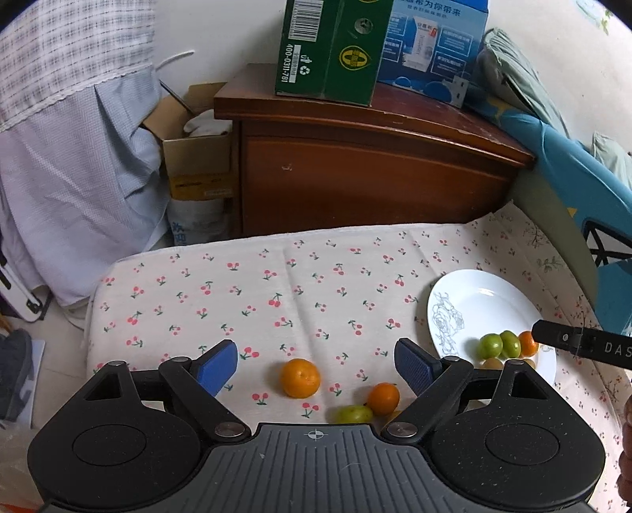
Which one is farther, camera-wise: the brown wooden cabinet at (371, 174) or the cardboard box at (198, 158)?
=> cardboard box
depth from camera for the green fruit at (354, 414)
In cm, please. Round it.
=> 22
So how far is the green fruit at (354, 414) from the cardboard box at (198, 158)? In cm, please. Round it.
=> 47
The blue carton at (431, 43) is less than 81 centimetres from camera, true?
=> yes
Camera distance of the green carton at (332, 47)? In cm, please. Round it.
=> 26
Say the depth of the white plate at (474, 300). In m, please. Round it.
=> 0.35
